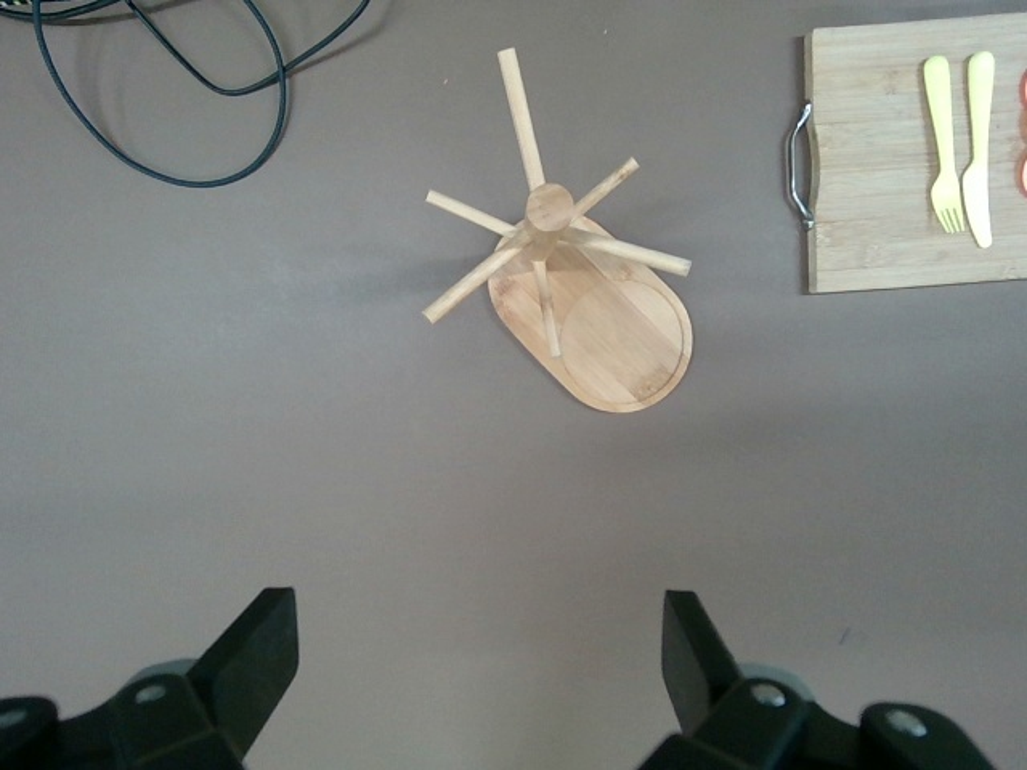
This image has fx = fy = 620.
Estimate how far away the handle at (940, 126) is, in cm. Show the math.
Real span ~ 10.0 cm
Endpoints: (935, 56), (943, 168)
Apparent span = sqrt((943 - 935)**2 + (168 - 56)**2) = 112 px
Distance from the camera = focal length * real span / apparent span = 620 * 10.0 / 112 = 55.4 cm
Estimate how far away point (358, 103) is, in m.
0.583
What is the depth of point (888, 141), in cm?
57.4
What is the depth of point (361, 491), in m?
0.627
